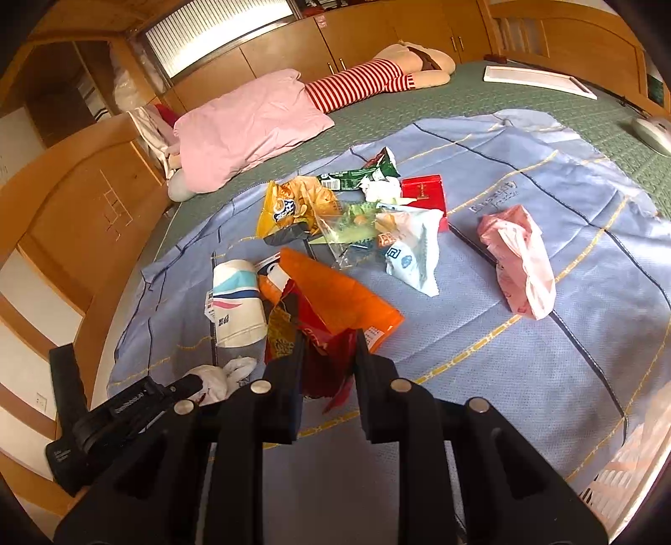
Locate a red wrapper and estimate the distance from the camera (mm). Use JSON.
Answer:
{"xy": [323, 361], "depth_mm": 116}

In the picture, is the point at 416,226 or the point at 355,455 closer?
the point at 355,455

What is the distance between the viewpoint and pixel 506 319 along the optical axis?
18.9cm

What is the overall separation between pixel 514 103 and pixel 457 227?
1.908 feet

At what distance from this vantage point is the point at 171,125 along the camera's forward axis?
0.861 metres

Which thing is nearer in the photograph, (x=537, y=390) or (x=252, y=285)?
(x=537, y=390)

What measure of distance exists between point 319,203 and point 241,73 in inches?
43.64

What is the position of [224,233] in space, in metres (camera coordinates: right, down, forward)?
(-0.214, -0.078, 0.479)

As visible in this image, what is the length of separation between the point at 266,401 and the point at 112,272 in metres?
0.654

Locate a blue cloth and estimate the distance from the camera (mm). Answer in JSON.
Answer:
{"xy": [524, 377], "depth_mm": 152}

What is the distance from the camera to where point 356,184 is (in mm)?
387

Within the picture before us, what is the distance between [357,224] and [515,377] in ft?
0.768

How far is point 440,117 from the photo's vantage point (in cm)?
51.5

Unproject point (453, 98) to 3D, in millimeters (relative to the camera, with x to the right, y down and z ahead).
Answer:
(368, -529, 587)

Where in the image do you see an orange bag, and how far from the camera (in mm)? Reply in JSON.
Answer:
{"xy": [336, 298], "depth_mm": 241}

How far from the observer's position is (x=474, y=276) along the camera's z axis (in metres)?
0.230

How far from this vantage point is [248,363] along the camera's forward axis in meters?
0.245

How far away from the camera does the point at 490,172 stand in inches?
12.38

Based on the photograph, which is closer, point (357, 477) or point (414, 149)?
point (357, 477)

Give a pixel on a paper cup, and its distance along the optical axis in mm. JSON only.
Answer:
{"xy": [237, 302], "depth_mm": 252}

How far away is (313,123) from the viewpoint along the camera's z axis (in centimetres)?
68.4
